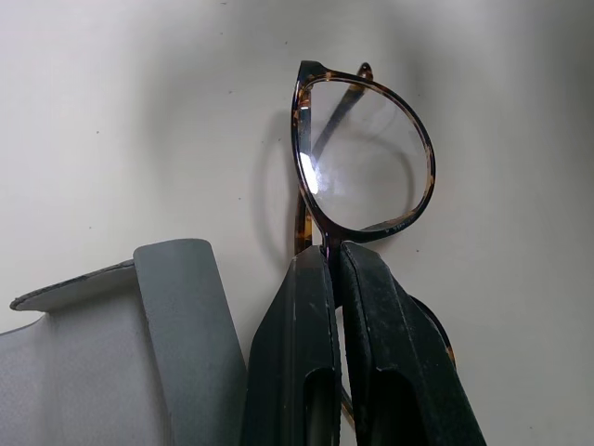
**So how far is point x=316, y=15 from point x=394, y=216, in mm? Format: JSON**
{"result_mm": 96}

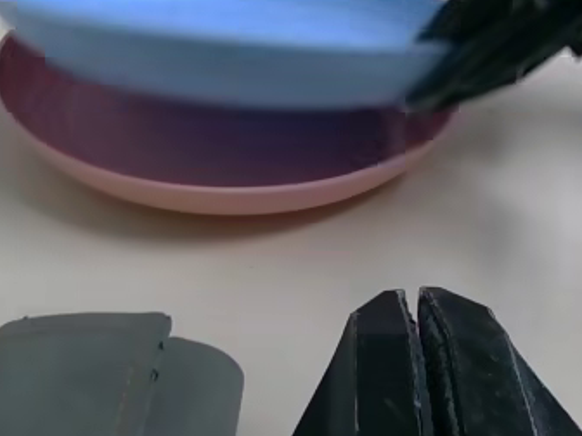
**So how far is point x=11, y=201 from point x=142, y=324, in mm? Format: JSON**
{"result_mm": 104}

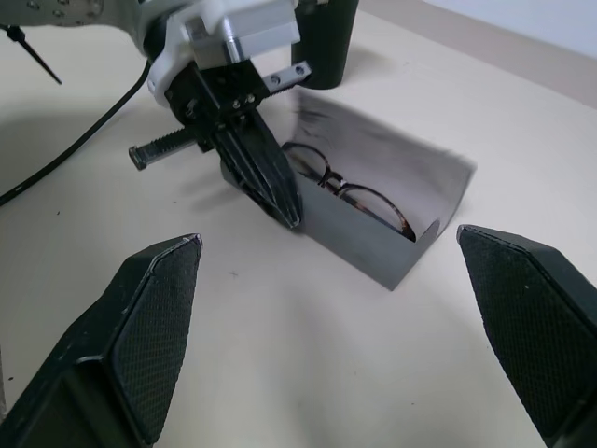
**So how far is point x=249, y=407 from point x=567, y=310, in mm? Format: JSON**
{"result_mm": 150}

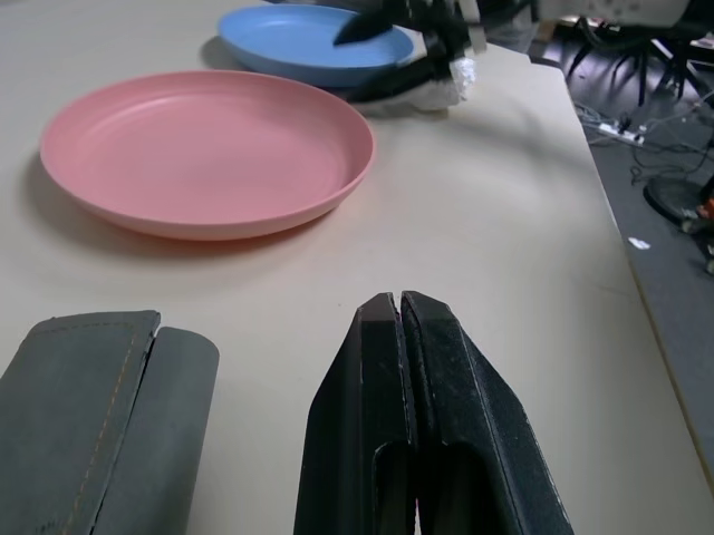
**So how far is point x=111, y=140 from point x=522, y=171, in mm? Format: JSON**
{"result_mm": 302}

